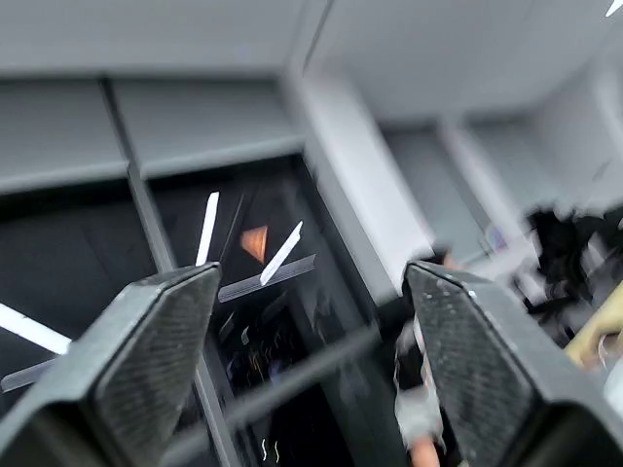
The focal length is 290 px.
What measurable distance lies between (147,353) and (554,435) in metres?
0.08

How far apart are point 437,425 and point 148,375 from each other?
115.5 cm

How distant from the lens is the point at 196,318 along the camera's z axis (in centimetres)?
8.3

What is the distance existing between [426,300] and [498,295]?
0.02m

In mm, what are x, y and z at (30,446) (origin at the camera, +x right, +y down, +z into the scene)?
(-42, 29, 43)

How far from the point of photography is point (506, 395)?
55 millimetres

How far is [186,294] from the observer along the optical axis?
7.8 centimetres

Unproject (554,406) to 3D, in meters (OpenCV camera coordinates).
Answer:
(0.039, 0.025, 0.047)

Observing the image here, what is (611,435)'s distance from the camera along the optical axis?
41mm

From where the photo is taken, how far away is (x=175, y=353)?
0.238 ft

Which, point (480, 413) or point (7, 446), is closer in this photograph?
point (7, 446)

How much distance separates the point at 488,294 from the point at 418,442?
1.12 meters

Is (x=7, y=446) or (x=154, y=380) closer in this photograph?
(x=7, y=446)

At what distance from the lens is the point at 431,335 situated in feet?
0.28

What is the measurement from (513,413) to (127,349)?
7.3cm

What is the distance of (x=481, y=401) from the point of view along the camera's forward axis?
62 mm

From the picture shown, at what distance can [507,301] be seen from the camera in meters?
0.07

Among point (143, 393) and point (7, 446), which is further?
point (143, 393)

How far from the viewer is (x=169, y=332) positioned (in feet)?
0.23

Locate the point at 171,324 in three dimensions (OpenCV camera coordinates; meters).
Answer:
(-0.033, 0.018, 0.071)
